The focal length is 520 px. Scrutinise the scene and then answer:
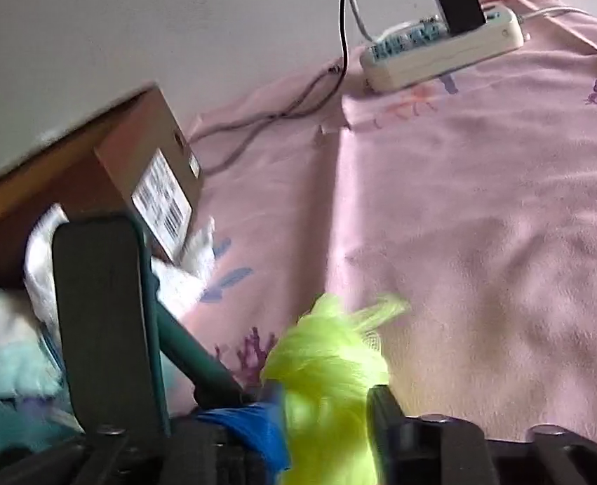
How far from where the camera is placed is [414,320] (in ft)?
0.78

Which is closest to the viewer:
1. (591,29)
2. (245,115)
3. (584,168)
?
(584,168)

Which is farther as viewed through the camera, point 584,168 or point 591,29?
point 591,29

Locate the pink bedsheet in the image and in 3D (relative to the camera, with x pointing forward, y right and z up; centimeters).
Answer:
[579,246], at (22.7, 13.5, -0.1)

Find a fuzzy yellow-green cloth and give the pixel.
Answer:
(326, 393)

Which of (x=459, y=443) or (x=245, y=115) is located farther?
(x=245, y=115)

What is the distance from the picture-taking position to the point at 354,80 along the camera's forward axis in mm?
575

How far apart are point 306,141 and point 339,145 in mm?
71

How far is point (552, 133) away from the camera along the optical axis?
12.55 inches

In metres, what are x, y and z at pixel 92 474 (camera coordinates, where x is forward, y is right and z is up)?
(0.071, -0.033, -0.035)

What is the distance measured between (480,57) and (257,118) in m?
0.27

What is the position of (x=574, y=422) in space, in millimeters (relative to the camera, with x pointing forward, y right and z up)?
(159, 97, -63)

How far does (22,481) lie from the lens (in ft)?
0.22

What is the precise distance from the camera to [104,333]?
0.17 metres

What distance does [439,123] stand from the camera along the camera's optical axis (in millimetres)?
400

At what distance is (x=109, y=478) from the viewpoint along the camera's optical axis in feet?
0.24

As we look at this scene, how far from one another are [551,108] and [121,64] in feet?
1.99

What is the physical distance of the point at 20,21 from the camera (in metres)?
0.67

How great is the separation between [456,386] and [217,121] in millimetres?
558
